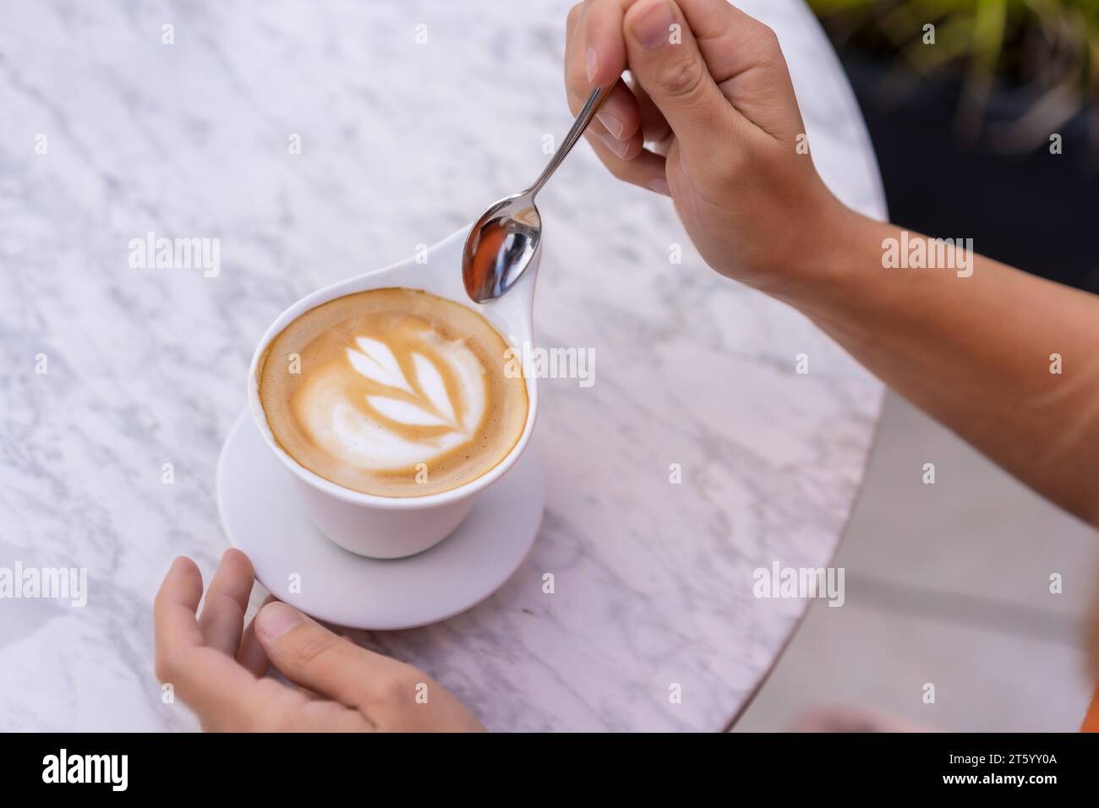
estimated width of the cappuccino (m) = 0.099
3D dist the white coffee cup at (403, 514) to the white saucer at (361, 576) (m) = 0.044
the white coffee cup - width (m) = 0.100
